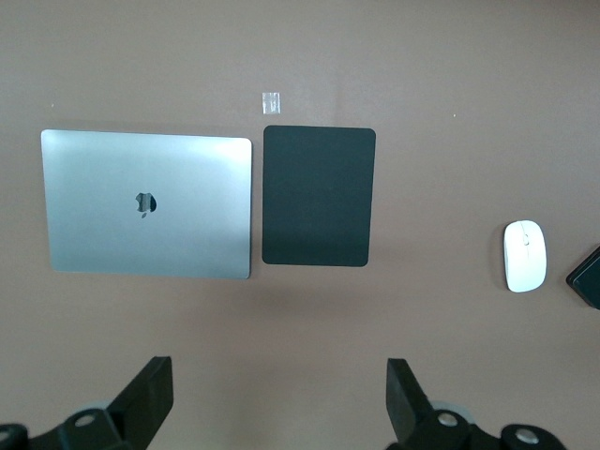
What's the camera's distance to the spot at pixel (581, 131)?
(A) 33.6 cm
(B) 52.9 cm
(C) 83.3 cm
B
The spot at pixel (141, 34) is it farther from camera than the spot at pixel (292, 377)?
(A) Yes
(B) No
B
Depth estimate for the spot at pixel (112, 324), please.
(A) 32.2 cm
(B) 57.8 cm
B
